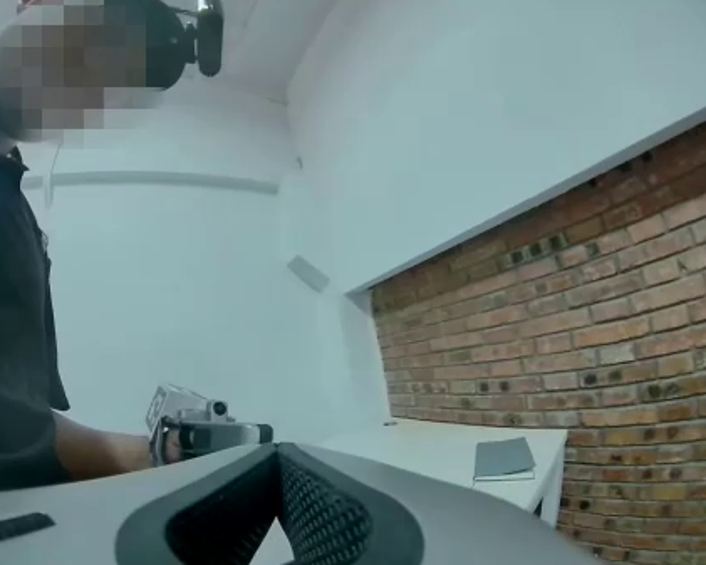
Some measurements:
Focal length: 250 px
### Relative to the camera, is the point at (326,362) farther off than the point at (485,218)?
yes

### Relative to the camera, is the point at (230,181) farther off than the point at (131,326)?
yes

### i need the depth for the point at (67,280)
62.8 centimeters

### what is distance of the point at (508,332) to the camera
84.4 centimeters

### What's the spatial distance between the point at (230,181) and the point at (485,218)?
120.4 centimeters

